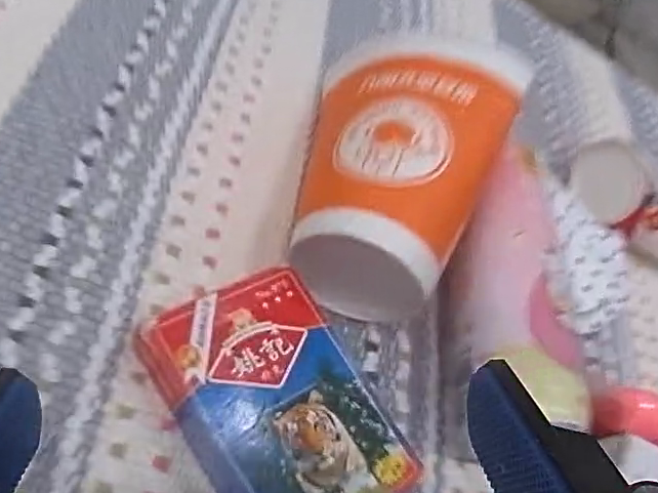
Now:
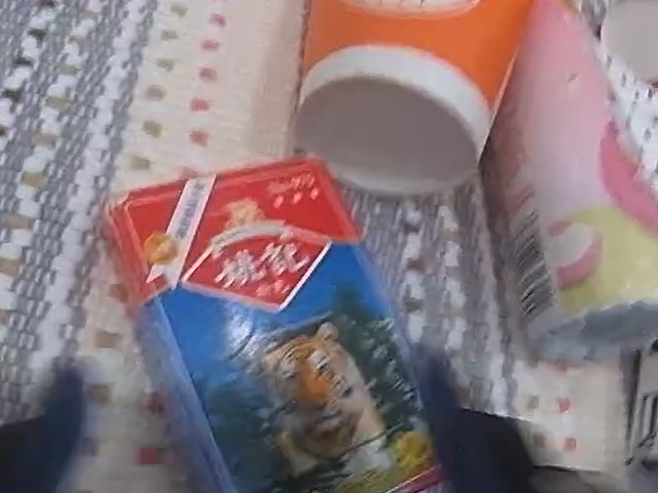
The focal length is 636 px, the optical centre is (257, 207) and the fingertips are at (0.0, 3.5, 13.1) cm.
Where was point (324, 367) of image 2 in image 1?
[317, 423]
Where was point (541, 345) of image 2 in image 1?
[468, 449]
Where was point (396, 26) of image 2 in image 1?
[371, 192]
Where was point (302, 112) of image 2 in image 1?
[293, 250]
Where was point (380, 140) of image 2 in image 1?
[351, 281]
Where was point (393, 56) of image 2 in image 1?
[365, 219]
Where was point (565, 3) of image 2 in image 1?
[526, 163]
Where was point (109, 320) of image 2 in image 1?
[129, 397]
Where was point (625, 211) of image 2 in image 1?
[544, 351]
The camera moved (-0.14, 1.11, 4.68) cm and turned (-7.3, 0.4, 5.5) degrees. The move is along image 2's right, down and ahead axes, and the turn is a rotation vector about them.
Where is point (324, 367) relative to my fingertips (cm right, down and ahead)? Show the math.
In image 1: (317, 423)
Lens distortion: too large to triangulate
Depth: about 13.0 cm
Right of the camera = (x - centre x) * depth / focal length = (324 - 257) * 13.0 / 636 = 1.4 cm
Down from the camera = (y - centre y) * depth / focal length = (367 - 207) * 13.0 / 636 = 3.3 cm
Offset = (right, down, depth) - fingertips = (1.4, 3.3, 13.0) - (0.0, 3.5, 13.1) = (1.4, -0.2, -0.1) cm
Between the fingers? yes
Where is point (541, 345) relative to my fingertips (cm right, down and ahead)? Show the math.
In image 1: (468, 449)
Lens distortion: large, but it mostly cancels out here
Without the rotation = (468, 449) rotated by (7.3, -0.4, -5.5) degrees = (473, 340)
Disparity in x = 473 - 541 = -68 px
Pixels from centre = 473 - 257 = 216 px
Depth = (focal length * move right - pixels from centre * move ahead) / disparity = (636 * (-0.14) - 216 * 4.68) / (-68) = (-89.04 - 1010.88) / (-68) = -1099.92 / (-68) = 16.2 cm
Right of the camera: about 8.0 cm
Down from the camera: about 3.9 cm
Offset = (right, down, depth) - fingertips = (8.0, 3.9, 16.2) - (0.0, 3.5, 13.1) = (8.0, 0.4, 3.1) cm
Between the fingers? no
